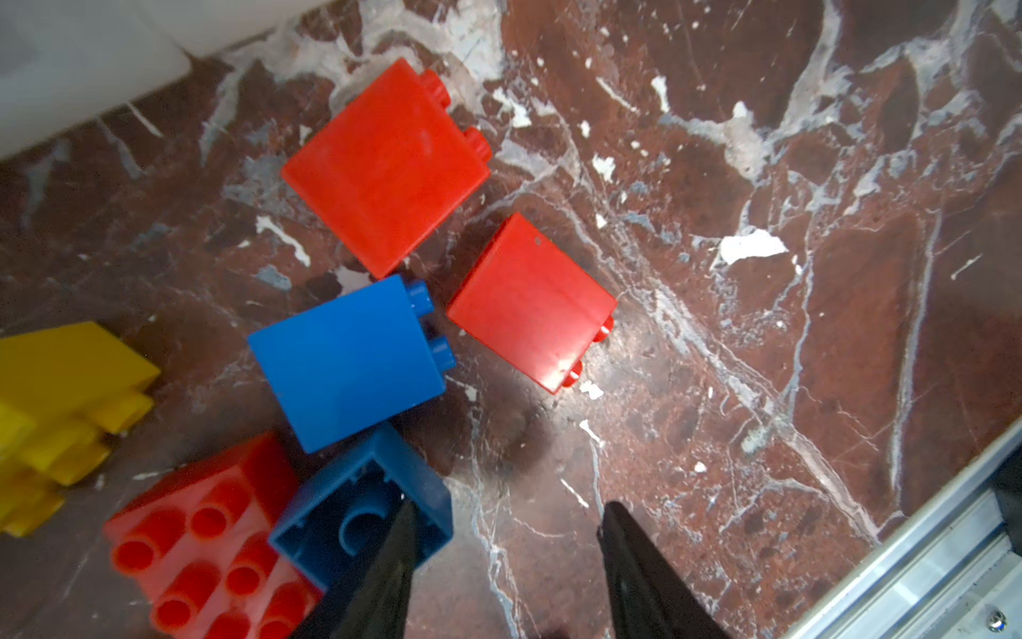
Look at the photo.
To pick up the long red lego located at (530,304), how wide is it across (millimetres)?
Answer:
About 38 mm, judging by the image.
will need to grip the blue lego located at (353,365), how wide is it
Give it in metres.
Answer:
It measures about 0.038 m.
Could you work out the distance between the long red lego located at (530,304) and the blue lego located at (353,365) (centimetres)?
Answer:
About 4.8 cm apart.
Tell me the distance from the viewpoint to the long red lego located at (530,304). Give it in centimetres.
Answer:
That's 9.8 cm.
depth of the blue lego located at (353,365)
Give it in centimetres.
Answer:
I'd estimate 9.1 cm.
